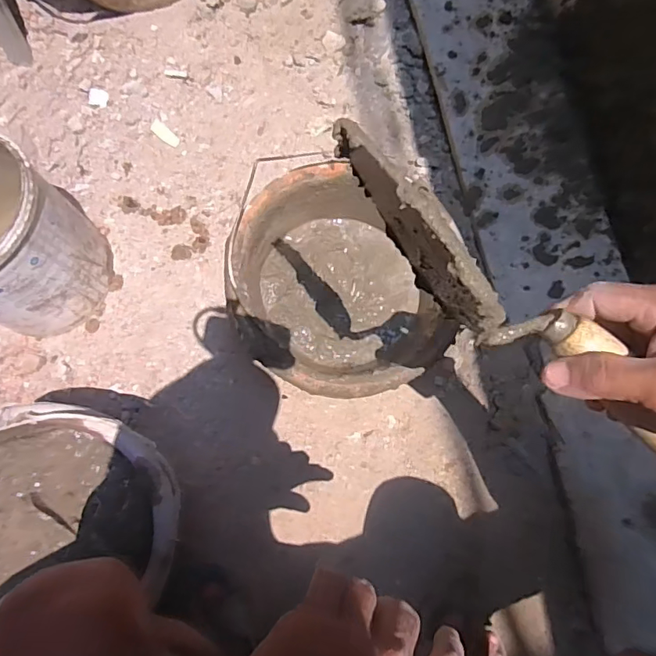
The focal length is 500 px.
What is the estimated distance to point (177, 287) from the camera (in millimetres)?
661

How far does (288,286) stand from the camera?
583 mm

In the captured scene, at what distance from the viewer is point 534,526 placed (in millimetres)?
612

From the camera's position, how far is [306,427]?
0.635 metres

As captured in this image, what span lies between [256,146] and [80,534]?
53.8 cm

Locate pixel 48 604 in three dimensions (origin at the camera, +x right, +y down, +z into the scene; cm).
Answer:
(-14.5, 14.4, 25.1)

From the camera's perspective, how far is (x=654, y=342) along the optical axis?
26.2cm

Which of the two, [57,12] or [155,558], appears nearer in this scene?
[155,558]

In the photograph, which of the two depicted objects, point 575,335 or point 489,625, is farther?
point 489,625

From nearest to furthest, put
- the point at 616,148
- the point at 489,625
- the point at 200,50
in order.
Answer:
the point at 489,625, the point at 616,148, the point at 200,50

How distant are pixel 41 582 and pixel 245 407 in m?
0.381

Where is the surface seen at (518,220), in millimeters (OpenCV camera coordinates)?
(265, -148, 706)

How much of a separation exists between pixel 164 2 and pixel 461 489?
0.812 meters

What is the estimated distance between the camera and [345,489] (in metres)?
0.622

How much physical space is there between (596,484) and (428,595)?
244 millimetres

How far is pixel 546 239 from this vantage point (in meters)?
0.697

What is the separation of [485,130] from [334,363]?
43.0cm

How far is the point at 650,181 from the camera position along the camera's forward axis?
624 millimetres

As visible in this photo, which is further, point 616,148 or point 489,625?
point 616,148

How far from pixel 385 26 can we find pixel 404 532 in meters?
0.754

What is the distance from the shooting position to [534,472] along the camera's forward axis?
626mm

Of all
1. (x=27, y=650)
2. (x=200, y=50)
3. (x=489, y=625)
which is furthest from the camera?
(x=200, y=50)

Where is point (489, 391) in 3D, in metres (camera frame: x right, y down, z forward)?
(0.211, 0.085, 0.662)
